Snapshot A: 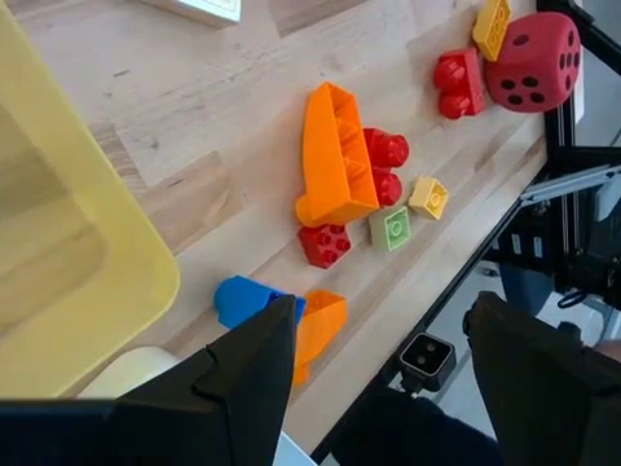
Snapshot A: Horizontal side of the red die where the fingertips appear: left
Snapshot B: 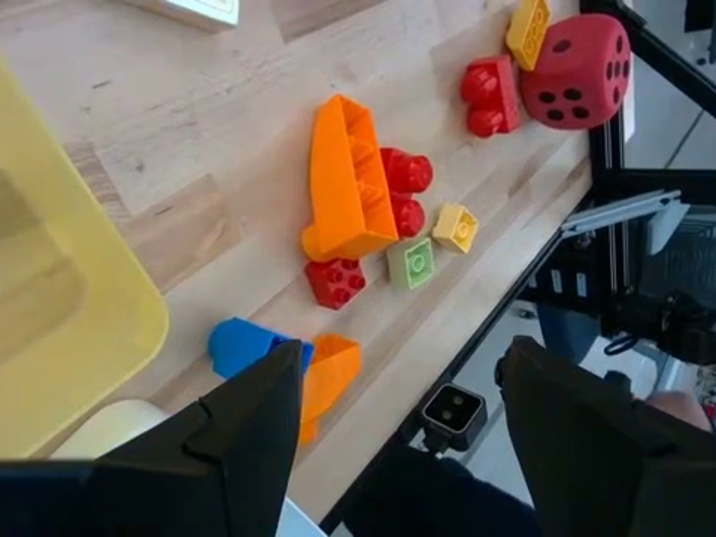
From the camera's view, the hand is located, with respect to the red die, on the left.
